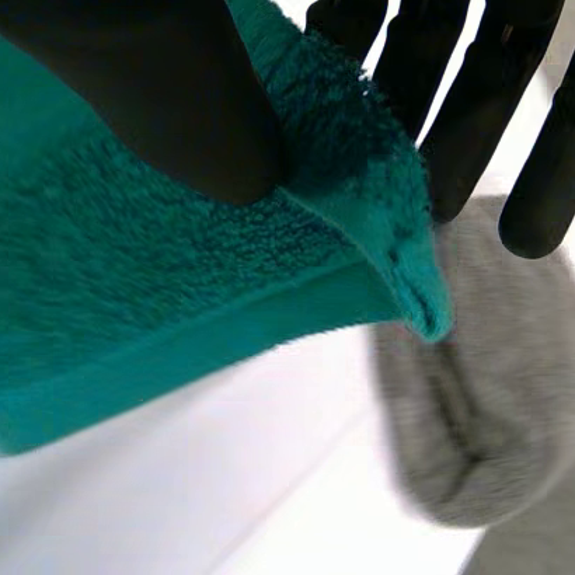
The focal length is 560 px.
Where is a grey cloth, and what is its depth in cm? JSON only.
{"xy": [487, 406], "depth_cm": 30.0}
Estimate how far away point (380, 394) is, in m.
0.322
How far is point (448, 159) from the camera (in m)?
0.132
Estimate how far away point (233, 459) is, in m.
0.250
